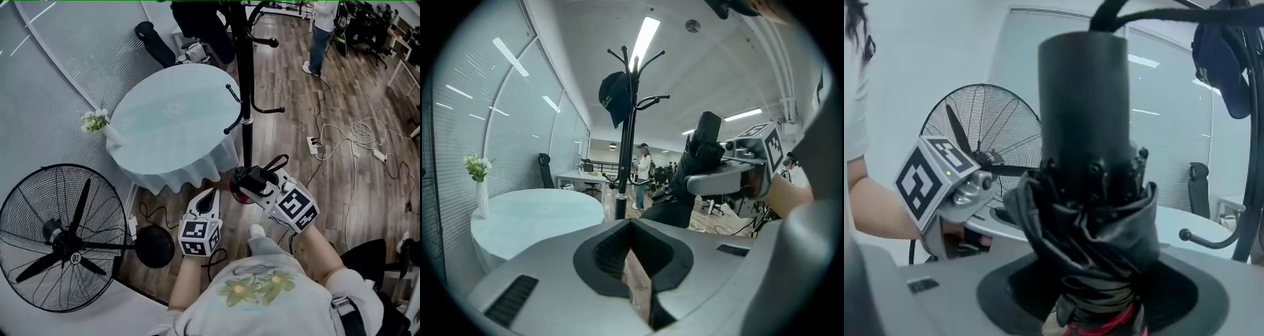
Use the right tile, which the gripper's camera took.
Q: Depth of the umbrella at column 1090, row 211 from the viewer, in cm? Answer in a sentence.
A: From the lens, the umbrella at column 1090, row 211 is about 6.4 cm away.
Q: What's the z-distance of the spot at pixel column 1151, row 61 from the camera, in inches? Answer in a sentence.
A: From where the picture was taken, the spot at pixel column 1151, row 61 is about 43.3 in away.
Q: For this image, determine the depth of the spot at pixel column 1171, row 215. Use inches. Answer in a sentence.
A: Looking through the camera, the spot at pixel column 1171, row 215 is about 36.3 in away.
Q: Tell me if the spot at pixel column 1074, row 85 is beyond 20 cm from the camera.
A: nope
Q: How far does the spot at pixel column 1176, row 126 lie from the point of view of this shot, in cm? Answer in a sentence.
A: The z-distance from the camera to the spot at pixel column 1176, row 126 is 115.0 cm.
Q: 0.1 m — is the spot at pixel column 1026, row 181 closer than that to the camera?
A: yep
